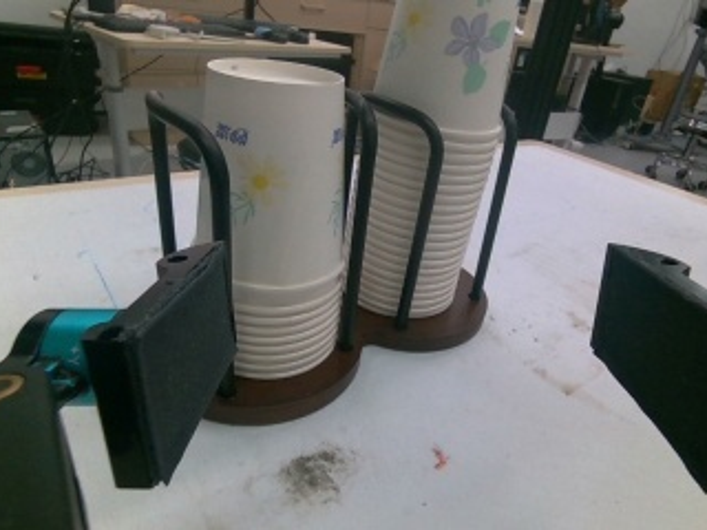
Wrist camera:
In three-dimensional space, how far apart are the surface at 507,378 and the surface at 164,29 (millimetres)? -> 1415
Work out how far the surface at 93,85 is from the camera's viewpoint. (in millimetres) -> 2460
What's the depth to the surface at 98,193 (millimetres)? -> 410
What's the camera depth reading for the surface at 164,29 (millimetres)? -> 1327
Work out how far the surface at 591,305 is from the camera's viewpoint. (in millimetres) -> 337
Tell me the distance from the viewpoint to the surface at 491,32. (in millimetres) -> 208
